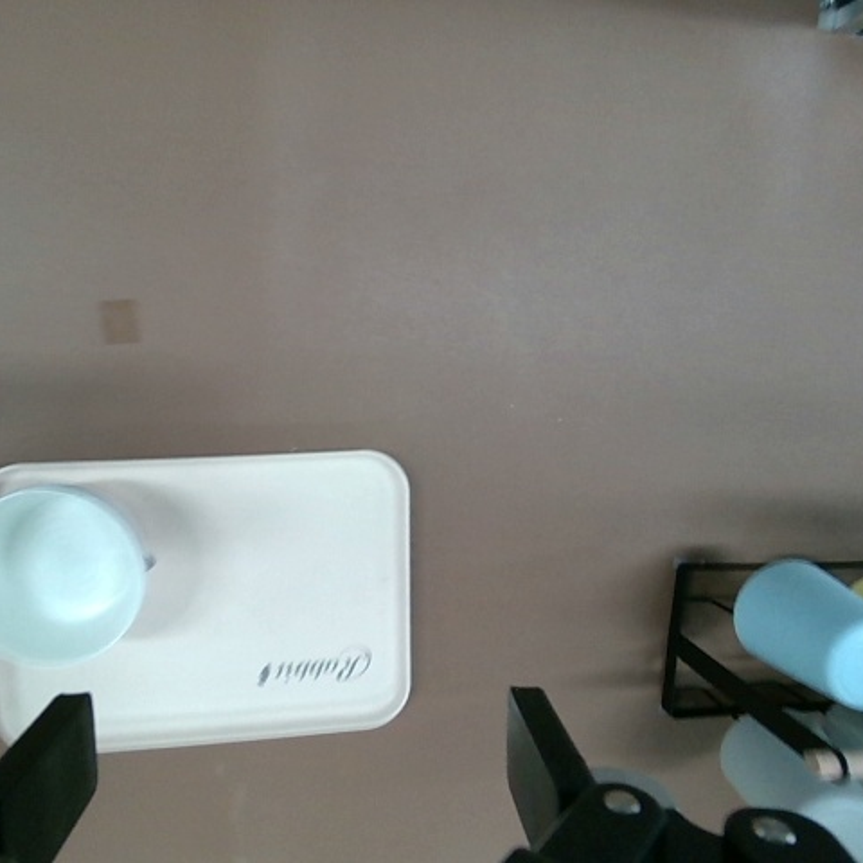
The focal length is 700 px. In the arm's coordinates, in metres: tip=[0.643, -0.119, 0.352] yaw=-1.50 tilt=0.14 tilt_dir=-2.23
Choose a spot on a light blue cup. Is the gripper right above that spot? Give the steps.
Light blue cup: pixel (824, 631)
Going straight down, the gripper lands at: (286, 441)
Error right in the picture ≈ 0.320 m
Error up in the picture ≈ -0.105 m
Picture right, in the arm's axes = (cos(yaw), sin(yaw)) = (cos(-1.50), sin(-1.50)) = (0.071, -0.997)
Picture up, in the arm's axes = (-sin(yaw), cos(yaw)) = (0.997, 0.071)
Move = error right · picture right + error up · picture up = 0.320 · (0.071, -0.997) + (-0.105) · (0.997, 0.071) = (-0.082, -0.326) m
Goal = tip + move = (0.643, -0.119) + (-0.082, -0.326) = (0.561, -0.445) m
Distance to move = √((-0.082)² + (-0.326)²) = 0.336 m
Lined up (within 0.02 m)? 0.336 ≥ 0.02, so no
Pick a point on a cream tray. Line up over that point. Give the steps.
Cream tray: pixel (290, 576)
Going straight down, the gripper lands at: (286, 441)
Error right in the picture ≈ 0.000 m
Error up in the picture ≈ -0.102 m
Picture right, in the arm's axes = (cos(yaw), sin(yaw)) = (cos(-1.50), sin(-1.50)) = (0.071, -0.997)
Picture up, in the arm's axes = (-sin(yaw), cos(yaw)) = (0.997, 0.071)
Move = error right · picture right + error up · picture up = 0.000 · (0.071, -0.997) + (-0.102) · (0.997, 0.071) = (-0.102, -0.007) m
Goal = tip + move = (0.643, -0.119) + (-0.102, -0.007) = (0.541, -0.126) m
Distance to move = √((-0.102)² + (-0.007)²) = 0.102 m
Lined up before the move (within 0.02 m)? 0.102 ≥ 0.02, so no
